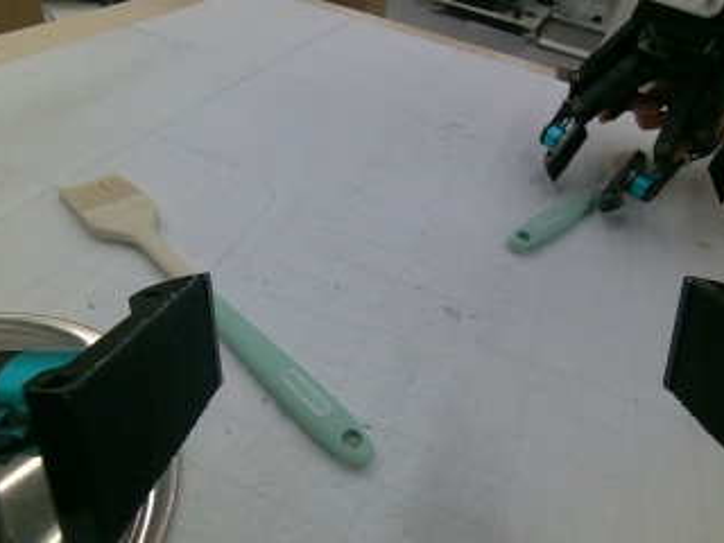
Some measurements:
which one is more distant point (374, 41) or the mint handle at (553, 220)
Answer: point (374, 41)
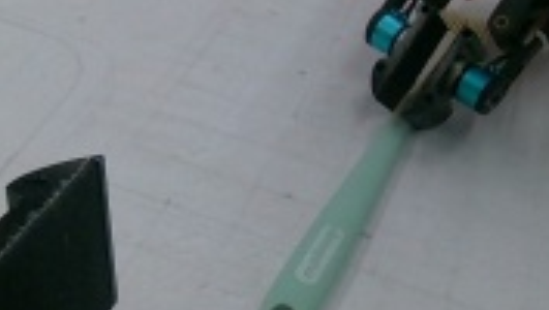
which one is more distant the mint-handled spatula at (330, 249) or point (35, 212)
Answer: the mint-handled spatula at (330, 249)
